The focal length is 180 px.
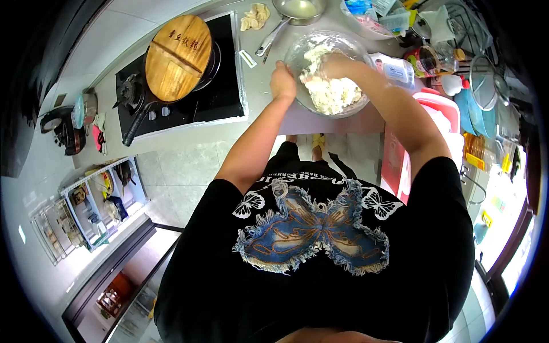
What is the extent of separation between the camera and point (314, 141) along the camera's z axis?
1314 millimetres

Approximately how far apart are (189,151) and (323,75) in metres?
1.537

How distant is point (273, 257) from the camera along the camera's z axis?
17.0cm

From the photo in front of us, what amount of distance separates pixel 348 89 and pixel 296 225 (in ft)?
1.270

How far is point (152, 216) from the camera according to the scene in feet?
6.427

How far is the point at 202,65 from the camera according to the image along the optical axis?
414 millimetres

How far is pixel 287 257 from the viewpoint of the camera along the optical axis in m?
0.170

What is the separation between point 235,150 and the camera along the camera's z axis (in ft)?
1.142

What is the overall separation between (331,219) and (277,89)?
0.339m

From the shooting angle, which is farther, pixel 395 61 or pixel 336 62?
pixel 395 61

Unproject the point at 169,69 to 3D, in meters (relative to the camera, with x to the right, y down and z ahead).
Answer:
(-0.334, -0.329, 0.437)

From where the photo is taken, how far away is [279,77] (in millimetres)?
405

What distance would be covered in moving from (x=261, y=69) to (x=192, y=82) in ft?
0.796

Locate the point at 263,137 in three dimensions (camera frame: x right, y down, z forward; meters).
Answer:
(-0.017, -0.068, 0.371)

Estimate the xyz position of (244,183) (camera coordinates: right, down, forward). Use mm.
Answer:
(-52, 27, 337)

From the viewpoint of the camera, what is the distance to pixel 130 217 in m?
1.495

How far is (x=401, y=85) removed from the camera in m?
0.406

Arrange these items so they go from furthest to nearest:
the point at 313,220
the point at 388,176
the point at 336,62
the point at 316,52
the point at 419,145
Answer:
the point at 388,176 > the point at 316,52 > the point at 336,62 > the point at 419,145 > the point at 313,220

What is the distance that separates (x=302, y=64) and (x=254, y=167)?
0.388m

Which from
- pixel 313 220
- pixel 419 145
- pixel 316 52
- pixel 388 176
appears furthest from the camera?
pixel 388 176

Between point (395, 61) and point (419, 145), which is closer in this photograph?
point (419, 145)

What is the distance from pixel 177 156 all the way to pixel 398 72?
1.849 metres

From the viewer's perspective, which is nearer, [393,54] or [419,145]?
[419,145]
